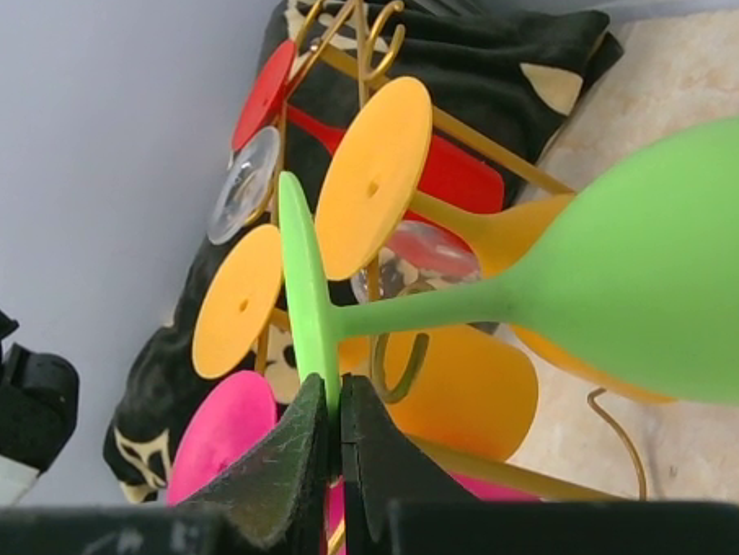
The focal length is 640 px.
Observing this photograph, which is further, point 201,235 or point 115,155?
point 201,235

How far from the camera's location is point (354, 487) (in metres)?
0.083

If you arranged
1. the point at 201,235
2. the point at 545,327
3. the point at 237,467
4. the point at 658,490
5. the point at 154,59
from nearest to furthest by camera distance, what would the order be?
1. the point at 237,467
2. the point at 545,327
3. the point at 658,490
4. the point at 154,59
5. the point at 201,235

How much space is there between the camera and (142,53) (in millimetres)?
737

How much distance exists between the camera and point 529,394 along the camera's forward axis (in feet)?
1.121

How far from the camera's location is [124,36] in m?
0.726

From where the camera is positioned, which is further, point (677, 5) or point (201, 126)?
point (201, 126)

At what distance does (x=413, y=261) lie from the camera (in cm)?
39.1

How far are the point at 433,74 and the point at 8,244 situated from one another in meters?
0.521

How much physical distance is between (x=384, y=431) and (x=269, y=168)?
0.244 metres

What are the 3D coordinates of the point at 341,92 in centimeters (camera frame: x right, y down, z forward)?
(-2.8, -18.4, 64.2)

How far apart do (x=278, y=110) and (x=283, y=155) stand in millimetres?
53

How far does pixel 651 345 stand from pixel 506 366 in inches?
8.28

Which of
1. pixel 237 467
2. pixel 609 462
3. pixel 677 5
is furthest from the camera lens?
pixel 677 5

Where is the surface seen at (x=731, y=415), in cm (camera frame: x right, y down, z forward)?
(24.5, 9.3, 43.0)

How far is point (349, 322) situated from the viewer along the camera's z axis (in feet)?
0.479

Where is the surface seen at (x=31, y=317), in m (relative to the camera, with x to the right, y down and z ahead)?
(-0.412, 0.049, 0.768)

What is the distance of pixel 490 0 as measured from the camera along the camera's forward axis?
2.622 feet

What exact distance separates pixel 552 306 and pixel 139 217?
28.36 inches

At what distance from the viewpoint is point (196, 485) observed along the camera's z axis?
0.251m

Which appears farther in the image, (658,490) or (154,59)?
(154,59)

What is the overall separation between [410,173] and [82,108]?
0.649 m

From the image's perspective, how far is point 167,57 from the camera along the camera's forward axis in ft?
2.453
